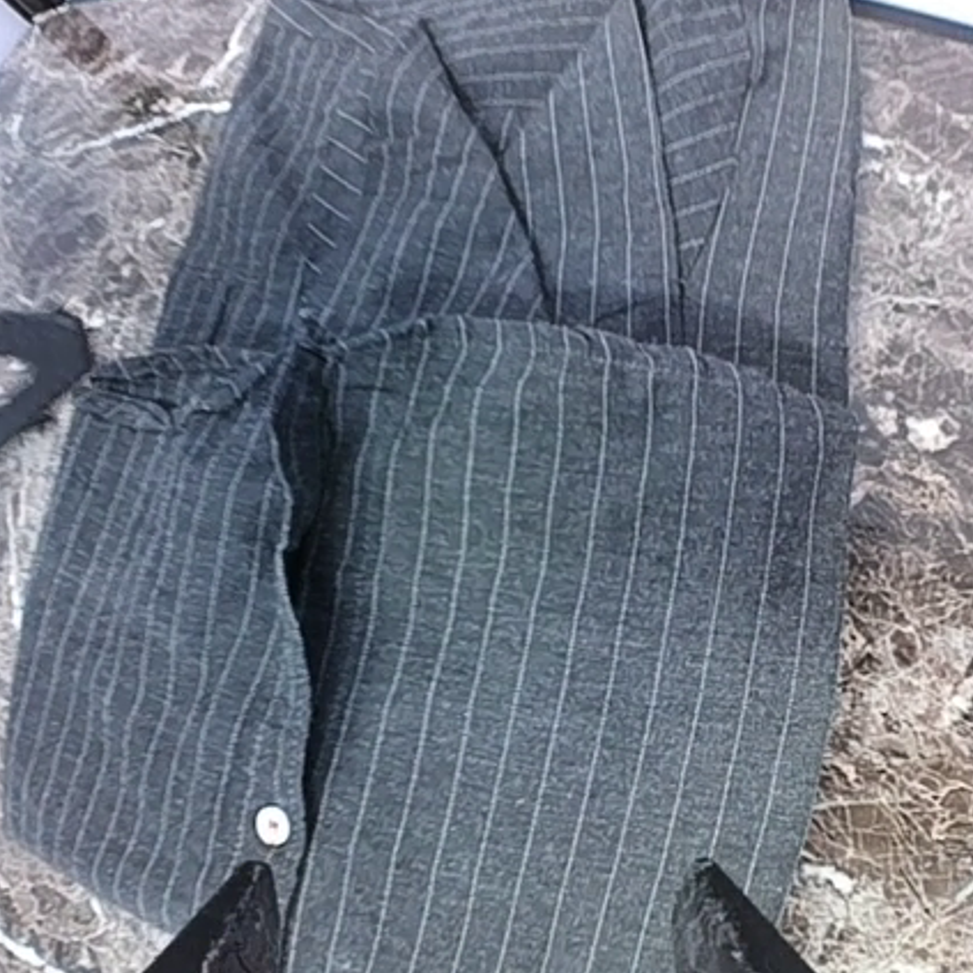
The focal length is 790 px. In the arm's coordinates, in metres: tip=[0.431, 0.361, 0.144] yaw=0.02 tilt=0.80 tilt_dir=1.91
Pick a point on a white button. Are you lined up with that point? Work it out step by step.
White button: at (272, 826)
Spot straight below the gripper: (605, 819)
Error right in the image ≈ -0.096 m
Error up in the image ≈ -0.006 m
Image right, in the arm's axes = (cos(yaw), sin(yaw)) = (cos(0.02), sin(0.02)) = (1.000, 0.020)
Image up, in the arm's axes = (-sin(yaw), cos(yaw)) = (-0.020, 1.000)
Move = error right × image right + error up × image up = -0.096 × (1.000, 0.020) + (-0.006) × (-0.020, 1.000) = (-0.096, -0.008) m
Goal = tip + move = (0.431, 0.361) + (-0.096, -0.008) = (0.335, 0.353) m
Distance to move = √((-0.096)² + (-0.008)²) = 0.096 m
Lined up (within 0.02 m)? 0.096 ≥ 0.02, so no
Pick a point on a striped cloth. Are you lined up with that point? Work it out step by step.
Striped cloth: at (440, 557)
Spot straight below the gripper: (605, 819)
Error right in the image ≈ -0.044 m
Error up in the image ≈ 0.072 m
Image right, in the arm's axes = (cos(yaw), sin(yaw)) = (cos(0.02), sin(0.02)) = (1.000, 0.020)
Image up, in the arm's axes = (-sin(yaw), cos(yaw)) = (-0.020, 1.000)
Move = error right × image right + error up × image up = -0.044 × (1.000, 0.020) + 0.072 × (-0.020, 1.000) = (-0.045, 0.071) m
Goal = tip + move = (0.431, 0.361) + (-0.045, 0.071) = (0.386, 0.432) m
Distance to move = √((-0.045)² + 0.071²) = 0.084 m
Lined up (within 0.02 m)? 0.084 ≥ 0.02, so no
